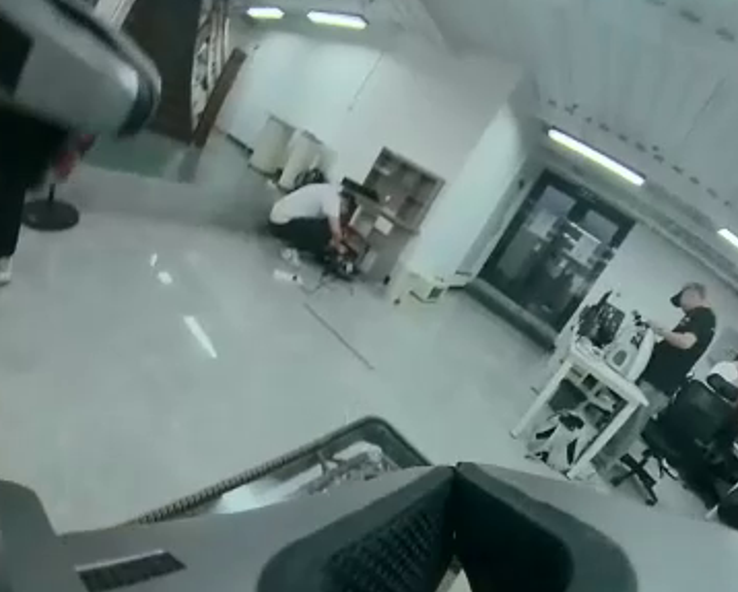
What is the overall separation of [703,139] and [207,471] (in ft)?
12.989

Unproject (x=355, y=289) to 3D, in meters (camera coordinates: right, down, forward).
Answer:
(-0.131, -0.059, 3.043)

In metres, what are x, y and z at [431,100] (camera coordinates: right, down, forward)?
(0.610, -2.248, 3.201)

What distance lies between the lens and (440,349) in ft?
8.841

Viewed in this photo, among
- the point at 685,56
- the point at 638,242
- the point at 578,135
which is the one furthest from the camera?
the point at 638,242

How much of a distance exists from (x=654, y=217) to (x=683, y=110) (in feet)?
7.481

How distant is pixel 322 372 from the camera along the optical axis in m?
1.781

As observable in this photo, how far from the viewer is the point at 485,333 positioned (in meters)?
3.666

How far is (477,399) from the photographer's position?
219.0 cm

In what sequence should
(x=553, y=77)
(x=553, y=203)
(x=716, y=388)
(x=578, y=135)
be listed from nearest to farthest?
(x=716, y=388) → (x=553, y=77) → (x=578, y=135) → (x=553, y=203)

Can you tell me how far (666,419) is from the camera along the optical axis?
1702 millimetres

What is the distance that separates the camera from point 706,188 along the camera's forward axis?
200.7 cm

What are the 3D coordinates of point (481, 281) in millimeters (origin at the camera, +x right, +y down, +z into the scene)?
(1936, -266, 5164)

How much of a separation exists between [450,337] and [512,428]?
1206 millimetres

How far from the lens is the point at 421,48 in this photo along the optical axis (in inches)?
128.01

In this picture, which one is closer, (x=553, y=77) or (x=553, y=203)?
(x=553, y=77)

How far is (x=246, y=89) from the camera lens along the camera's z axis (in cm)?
533.0

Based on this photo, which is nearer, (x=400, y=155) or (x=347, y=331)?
(x=347, y=331)

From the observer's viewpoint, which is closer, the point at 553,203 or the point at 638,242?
the point at 638,242

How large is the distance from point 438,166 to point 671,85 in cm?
233.7

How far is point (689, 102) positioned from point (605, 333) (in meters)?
2.165

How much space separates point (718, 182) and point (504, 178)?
2649mm

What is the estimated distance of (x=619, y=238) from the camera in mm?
3732
